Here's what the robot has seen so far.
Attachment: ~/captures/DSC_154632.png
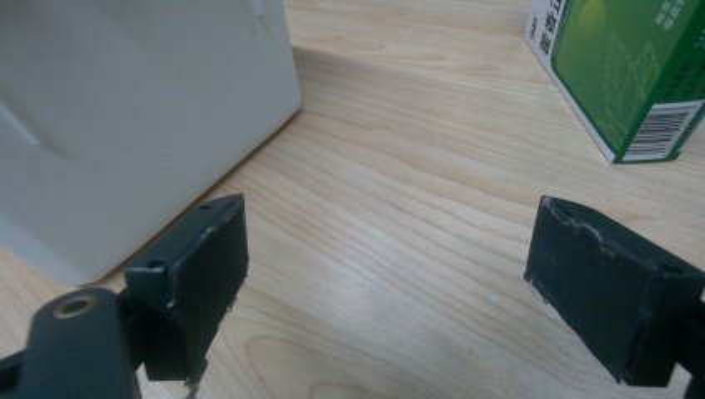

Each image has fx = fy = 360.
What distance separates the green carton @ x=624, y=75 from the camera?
approximately 158 millimetres

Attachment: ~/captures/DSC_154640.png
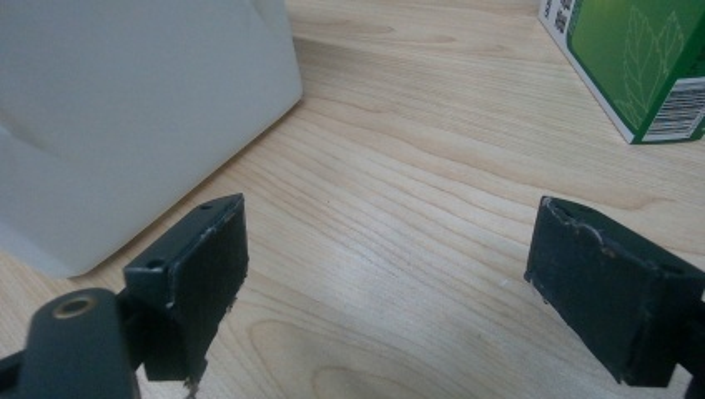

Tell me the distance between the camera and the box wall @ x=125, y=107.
approximately 134 millimetres

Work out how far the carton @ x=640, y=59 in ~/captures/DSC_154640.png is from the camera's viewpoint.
approximately 153 millimetres

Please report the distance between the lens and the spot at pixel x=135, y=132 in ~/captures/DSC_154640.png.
approximately 141 millimetres

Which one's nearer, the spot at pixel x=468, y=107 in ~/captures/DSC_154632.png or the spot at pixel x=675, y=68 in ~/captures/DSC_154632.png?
the spot at pixel x=675, y=68 in ~/captures/DSC_154632.png

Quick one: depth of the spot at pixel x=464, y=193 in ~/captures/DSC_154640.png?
approximately 160 millimetres

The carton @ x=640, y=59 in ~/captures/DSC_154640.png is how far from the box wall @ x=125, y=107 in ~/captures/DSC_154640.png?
approximately 210 millimetres

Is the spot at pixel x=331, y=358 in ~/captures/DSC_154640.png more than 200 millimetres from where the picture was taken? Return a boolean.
false

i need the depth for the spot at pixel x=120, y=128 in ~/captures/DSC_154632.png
approximately 136 millimetres

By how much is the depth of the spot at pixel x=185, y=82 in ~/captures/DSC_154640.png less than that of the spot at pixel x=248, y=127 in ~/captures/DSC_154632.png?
41 millimetres

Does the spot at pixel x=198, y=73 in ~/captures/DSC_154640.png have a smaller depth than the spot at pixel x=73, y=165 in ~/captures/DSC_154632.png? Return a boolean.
false

